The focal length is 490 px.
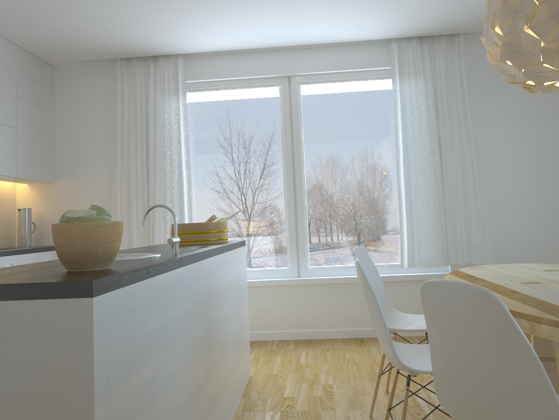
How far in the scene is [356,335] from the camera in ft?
14.7

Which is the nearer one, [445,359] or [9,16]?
[445,359]

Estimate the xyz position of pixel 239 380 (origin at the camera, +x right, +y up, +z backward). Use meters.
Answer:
(-0.24, -1.03, -3.04)

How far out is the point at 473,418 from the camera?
4.26 ft

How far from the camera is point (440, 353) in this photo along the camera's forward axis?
1351mm

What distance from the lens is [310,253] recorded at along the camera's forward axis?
463cm

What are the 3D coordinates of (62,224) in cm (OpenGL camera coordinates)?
(-62, -4, -140)

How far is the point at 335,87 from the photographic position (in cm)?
464

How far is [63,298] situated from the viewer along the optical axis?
1.16m

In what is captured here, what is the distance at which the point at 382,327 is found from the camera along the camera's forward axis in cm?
196

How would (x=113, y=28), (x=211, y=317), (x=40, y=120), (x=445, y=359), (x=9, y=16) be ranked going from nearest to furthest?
(x=445, y=359) < (x=211, y=317) < (x=9, y=16) < (x=113, y=28) < (x=40, y=120)

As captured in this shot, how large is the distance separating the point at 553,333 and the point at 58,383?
4.63ft

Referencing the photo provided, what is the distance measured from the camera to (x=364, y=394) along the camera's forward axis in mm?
3052

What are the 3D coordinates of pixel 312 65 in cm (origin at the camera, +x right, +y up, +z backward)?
(31, 137, -457)

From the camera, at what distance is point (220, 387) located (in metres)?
2.51

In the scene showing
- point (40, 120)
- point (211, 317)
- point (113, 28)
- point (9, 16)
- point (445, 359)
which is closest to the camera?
point (445, 359)

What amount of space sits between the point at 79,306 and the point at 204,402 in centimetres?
118

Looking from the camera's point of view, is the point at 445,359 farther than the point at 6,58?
No

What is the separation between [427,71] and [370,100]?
572 millimetres

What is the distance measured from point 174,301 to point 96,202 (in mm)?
3257

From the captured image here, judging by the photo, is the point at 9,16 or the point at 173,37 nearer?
the point at 9,16

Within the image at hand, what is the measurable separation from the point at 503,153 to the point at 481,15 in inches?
48.7

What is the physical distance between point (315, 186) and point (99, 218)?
3.29m
